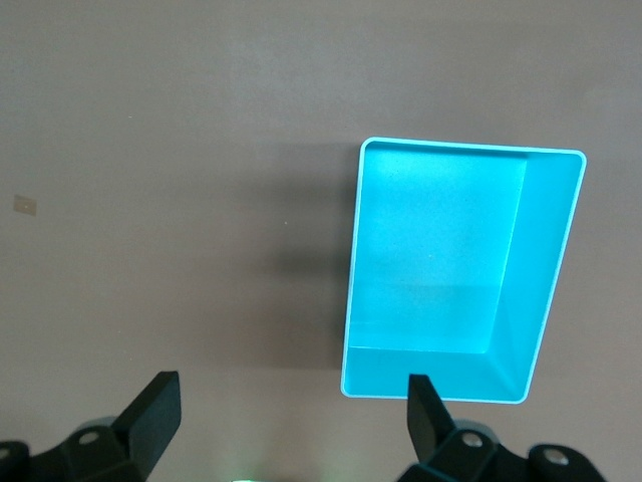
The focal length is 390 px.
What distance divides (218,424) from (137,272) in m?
0.278

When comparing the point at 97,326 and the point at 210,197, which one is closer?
the point at 210,197

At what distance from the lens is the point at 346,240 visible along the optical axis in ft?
1.757

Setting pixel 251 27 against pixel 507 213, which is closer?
pixel 251 27

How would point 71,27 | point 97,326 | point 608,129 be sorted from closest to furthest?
point 71,27 < point 608,129 < point 97,326

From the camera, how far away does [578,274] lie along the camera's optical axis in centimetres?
55.2

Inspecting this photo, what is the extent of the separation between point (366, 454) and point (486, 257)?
0.380 meters

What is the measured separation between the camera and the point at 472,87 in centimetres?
47.9

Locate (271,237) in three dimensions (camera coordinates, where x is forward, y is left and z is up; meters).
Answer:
(0.534, 0.071, 0.007)

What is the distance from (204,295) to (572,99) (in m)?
0.553

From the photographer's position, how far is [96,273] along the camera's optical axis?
0.548 meters

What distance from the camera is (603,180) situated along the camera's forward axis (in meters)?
0.513

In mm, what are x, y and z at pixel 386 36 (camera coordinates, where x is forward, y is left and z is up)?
(462, -76, 247)

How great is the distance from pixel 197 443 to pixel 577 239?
2.172ft

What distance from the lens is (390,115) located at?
489mm

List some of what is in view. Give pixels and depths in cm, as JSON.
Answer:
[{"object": "empty bin", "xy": [442, 381], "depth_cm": 52.4}]

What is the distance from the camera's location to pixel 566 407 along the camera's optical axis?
61.8cm

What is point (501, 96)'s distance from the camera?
0.482 meters
